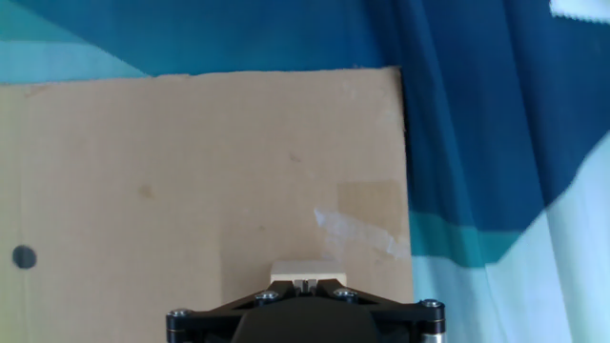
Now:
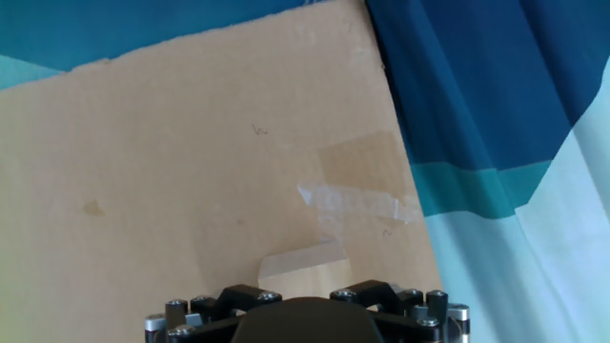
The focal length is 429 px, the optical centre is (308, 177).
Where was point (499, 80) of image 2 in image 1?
[493, 160]
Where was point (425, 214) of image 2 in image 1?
[412, 254]
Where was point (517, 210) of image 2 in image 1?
[487, 265]
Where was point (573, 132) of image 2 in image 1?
[544, 214]
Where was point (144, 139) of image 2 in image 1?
[202, 144]
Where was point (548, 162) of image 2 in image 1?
[519, 233]
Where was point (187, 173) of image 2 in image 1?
[229, 179]
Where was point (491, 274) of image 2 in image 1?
[456, 315]
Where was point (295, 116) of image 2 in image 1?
[326, 152]
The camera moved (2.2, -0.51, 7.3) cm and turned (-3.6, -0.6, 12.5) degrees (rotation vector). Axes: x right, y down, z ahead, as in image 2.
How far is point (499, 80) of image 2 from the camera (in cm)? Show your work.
Match in image 1: (493, 160)
Lens distortion: small
Without the rotation = (493, 160) rotated by (3.6, 0.6, -12.5) degrees = (489, 92)
Parallax in y = 92 - 80 = 12 px
Pixels from centre = 92 - 177 = -85 px
Depth = (focal length * move down - pixels from centre * move ahead) / parallax = (429 * (-0.51) - (-85) * 7.3) / 12 = (-218.79 - (-620.5)) / 12 = 401.71 / 12 = 33.5 cm
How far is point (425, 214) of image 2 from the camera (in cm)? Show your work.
Match in image 1: (412, 254)
Lens distortion: small
Without the rotation = (412, 254) rotated by (3.6, 0.6, -12.5) degrees = (427, 202)
Parallax in y = 202 - 214 = -12 px
Pixels from centre = 202 - 177 = 25 px
Depth = (focal length * move down - pixels from centre * move ahead) / parallax = (429 * (-0.51) - 25 * 7.3) / (-12) = (-218.79 - 182.5) / (-12) = -401.29 / (-12) = 33.4 cm
